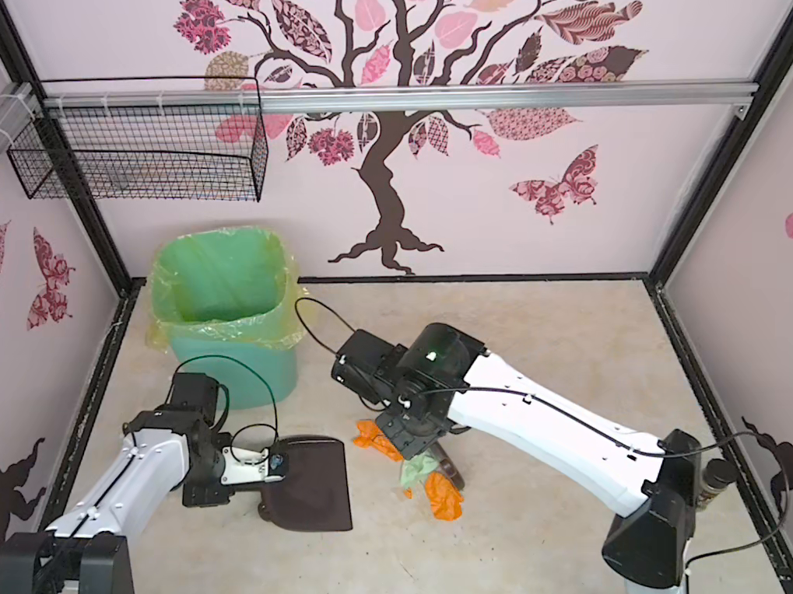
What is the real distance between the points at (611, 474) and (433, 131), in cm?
73.5
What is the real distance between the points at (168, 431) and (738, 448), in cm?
99.1
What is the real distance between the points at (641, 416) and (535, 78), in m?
0.621
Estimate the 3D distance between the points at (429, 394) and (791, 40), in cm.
84.2
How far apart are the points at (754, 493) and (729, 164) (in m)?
0.585
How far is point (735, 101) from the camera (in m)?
0.944
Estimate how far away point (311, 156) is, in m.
1.054
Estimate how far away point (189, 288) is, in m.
1.024
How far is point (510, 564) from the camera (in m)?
0.860
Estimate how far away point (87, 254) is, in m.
1.140
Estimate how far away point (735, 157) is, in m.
1.016
